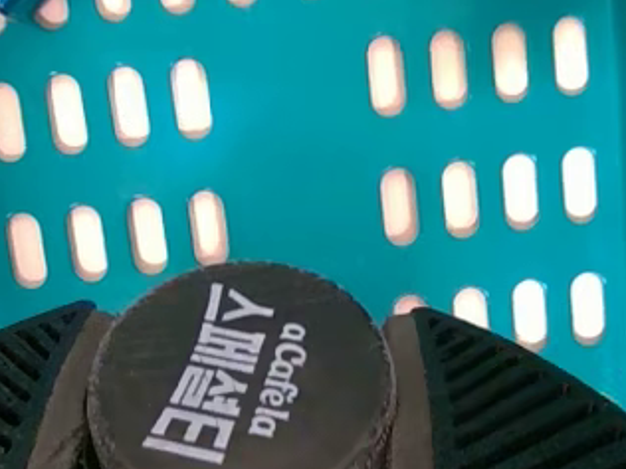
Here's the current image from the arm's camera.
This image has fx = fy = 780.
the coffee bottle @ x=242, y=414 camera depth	0.093 metres.
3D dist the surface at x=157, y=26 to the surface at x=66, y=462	0.157 metres.
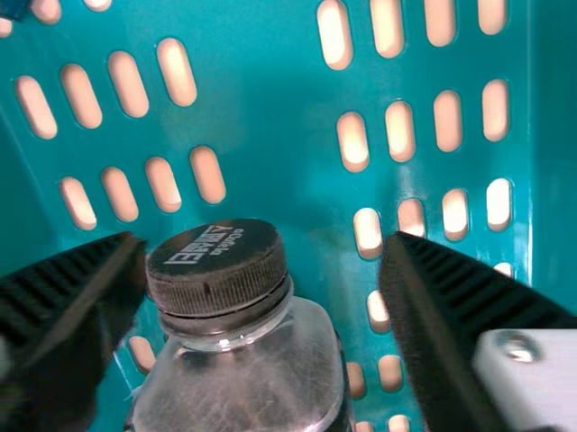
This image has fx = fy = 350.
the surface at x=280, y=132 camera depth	0.129 metres.
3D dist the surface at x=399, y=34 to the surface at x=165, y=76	0.082 metres.
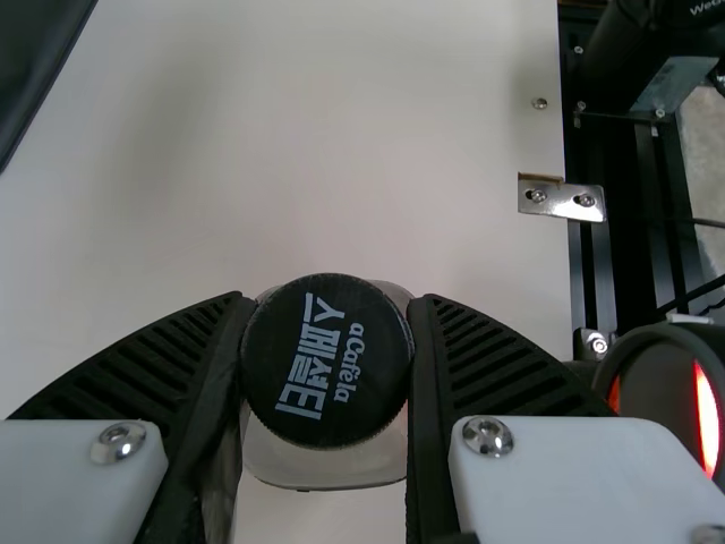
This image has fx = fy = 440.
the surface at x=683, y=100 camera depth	0.390 metres.
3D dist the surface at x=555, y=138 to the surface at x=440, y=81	0.117 metres.
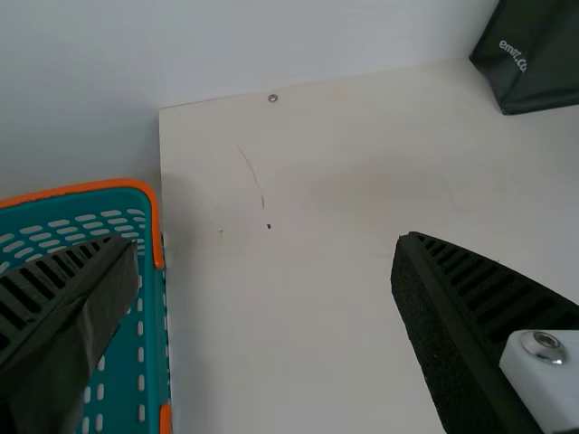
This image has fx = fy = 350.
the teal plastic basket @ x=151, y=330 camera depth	0.312 metres.
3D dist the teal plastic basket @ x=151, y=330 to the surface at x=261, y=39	0.369 metres.
